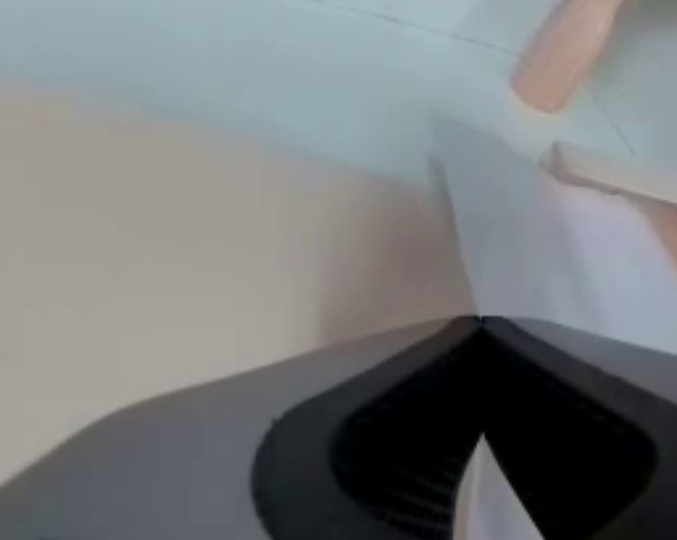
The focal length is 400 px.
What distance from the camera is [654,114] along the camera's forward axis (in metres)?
0.247

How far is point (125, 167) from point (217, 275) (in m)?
0.071

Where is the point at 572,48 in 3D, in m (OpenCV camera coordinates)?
(0.170, -0.160, 0.228)

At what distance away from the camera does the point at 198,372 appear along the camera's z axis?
15.1cm

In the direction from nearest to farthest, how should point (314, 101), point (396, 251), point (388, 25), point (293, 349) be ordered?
point (293, 349), point (396, 251), point (314, 101), point (388, 25)

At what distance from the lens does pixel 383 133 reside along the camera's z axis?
234 mm

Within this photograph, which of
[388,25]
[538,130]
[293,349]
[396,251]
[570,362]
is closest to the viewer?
[570,362]

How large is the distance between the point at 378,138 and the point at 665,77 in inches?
10.15

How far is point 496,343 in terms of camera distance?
10.2cm

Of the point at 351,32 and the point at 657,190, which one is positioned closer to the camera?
the point at 657,190

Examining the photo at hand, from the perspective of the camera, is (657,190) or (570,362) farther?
(657,190)

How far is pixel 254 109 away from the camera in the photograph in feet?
0.730

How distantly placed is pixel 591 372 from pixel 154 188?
7.15 inches

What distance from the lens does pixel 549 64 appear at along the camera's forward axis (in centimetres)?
24.8

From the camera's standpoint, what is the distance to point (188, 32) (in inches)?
9.68

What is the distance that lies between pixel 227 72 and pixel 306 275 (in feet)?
0.474

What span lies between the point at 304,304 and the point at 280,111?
11.8 cm

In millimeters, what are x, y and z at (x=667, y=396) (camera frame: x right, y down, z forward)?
(57, 29, 61)

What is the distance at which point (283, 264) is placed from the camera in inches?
7.01

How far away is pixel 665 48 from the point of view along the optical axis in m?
0.222

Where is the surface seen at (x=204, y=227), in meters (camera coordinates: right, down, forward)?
(-0.058, -0.016, 0.180)

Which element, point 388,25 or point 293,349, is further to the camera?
point 388,25

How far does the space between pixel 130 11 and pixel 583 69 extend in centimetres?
34.6
